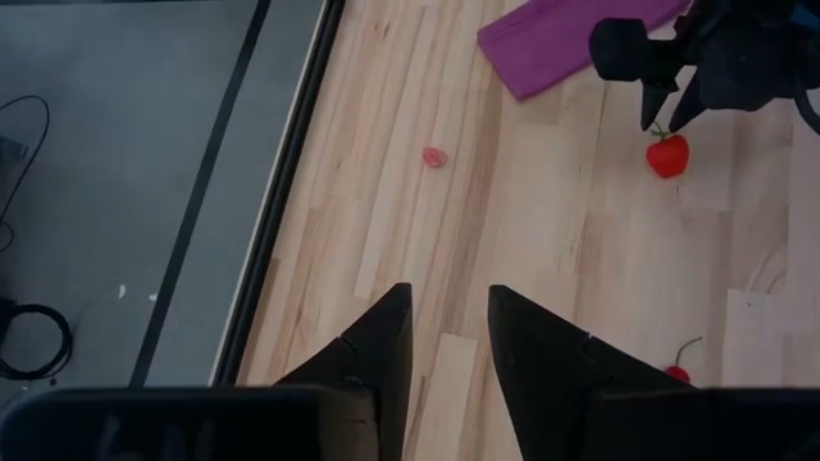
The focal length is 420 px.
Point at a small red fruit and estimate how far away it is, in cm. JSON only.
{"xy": [668, 153], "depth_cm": 42.8}
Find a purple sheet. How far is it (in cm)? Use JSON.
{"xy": [533, 44], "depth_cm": 52.5}
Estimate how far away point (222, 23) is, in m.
1.942
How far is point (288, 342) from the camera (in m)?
0.523
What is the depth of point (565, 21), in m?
0.521
